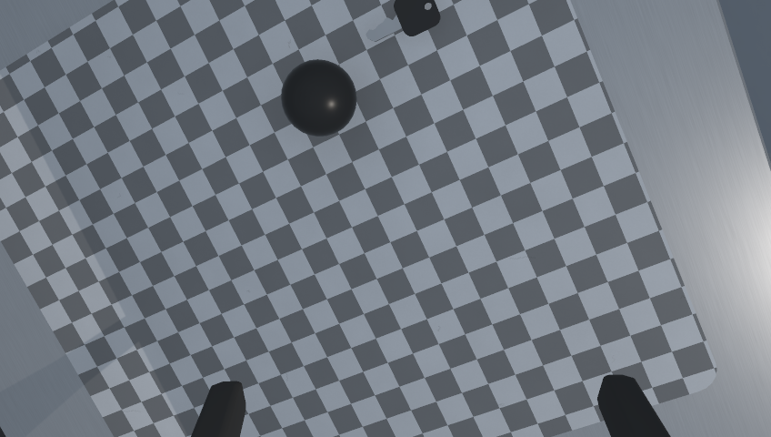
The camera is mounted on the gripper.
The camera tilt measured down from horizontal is 75 degrees.
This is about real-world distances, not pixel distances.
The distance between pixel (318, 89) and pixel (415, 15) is 6.8 centimeters.
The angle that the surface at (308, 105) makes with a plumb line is 81 degrees.
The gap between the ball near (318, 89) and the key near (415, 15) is 2.3 centimeters.
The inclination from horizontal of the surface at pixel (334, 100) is 38 degrees.
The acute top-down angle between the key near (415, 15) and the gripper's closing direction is 24 degrees.
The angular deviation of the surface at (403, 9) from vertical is 90 degrees.
